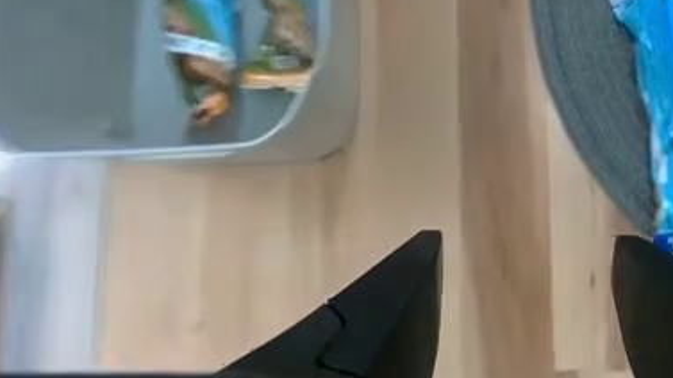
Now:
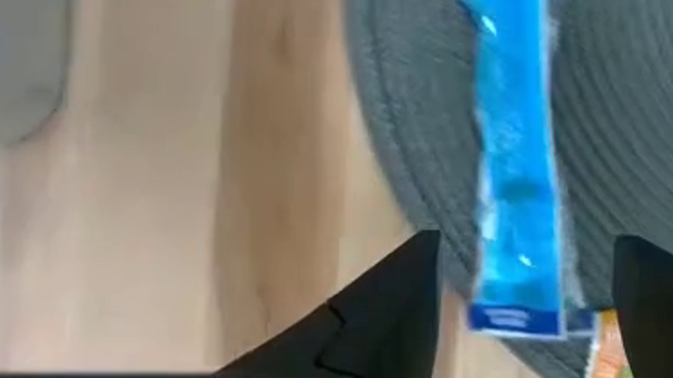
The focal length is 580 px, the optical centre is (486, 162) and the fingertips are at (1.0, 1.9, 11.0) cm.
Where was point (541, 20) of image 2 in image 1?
out of view
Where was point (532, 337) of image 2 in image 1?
out of view
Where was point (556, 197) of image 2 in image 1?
out of view
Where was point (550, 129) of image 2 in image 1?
out of view
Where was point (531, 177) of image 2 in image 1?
out of view
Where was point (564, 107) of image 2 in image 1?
out of view
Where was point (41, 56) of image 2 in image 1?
[345, 100]
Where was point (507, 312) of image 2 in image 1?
out of view
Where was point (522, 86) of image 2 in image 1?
out of view
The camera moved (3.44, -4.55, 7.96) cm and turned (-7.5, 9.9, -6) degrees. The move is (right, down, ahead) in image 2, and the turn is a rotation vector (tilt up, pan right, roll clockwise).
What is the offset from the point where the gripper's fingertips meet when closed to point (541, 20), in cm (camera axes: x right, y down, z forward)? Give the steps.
Match in image 1: out of view, so can't triangulate
Estimated depth ~ 18.8 cm
Right of the camera = (x - centre x) * depth / focal length = (541 - 486) * 18.8 / 580 = 1.8 cm
Down from the camera = (y - centre y) * depth / focal length = (20 - 162) * 18.8 / 580 = -4.6 cm
Offset = (right, down, depth) - fingertips = (1.8, -4.6, 18.8) - (1.0, 1.9, 11.0) = (0.8, -6.5, 7.8) cm
Is that point where the fingertips would close? no
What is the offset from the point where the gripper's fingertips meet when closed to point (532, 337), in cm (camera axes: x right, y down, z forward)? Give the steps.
Match in image 1: out of view, so can't triangulate
Estimated depth ~ 19.4 cm
Right of the camera = (x - centre x) * depth / focal length = (532 - 486) * 19.4 / 580 = 1.5 cm
Down from the camera = (y - centre y) * depth / focal length = (337 - 162) * 19.4 / 580 = 5.9 cm
Offset = (right, down, depth) - fingertips = (1.5, 5.9, 19.4) - (1.0, 1.9, 11.0) = (0.5, 4.0, 8.4) cm
Is that point where the fingertips would close? no
